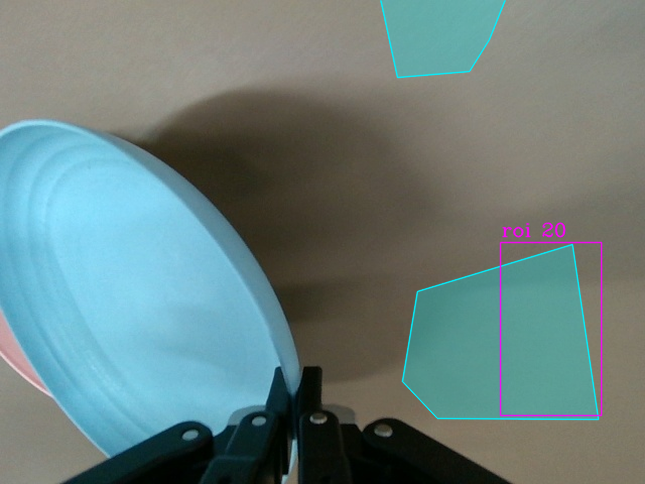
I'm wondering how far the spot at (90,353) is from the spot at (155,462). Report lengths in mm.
138
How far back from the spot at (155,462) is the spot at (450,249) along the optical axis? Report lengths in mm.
124
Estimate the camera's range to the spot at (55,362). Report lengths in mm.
205
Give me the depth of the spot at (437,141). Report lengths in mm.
198
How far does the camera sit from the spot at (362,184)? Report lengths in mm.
216
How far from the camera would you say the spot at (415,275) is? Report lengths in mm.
232
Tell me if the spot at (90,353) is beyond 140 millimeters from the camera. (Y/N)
Y
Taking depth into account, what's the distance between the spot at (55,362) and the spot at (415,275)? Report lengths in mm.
203
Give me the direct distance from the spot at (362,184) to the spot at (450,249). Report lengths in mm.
63
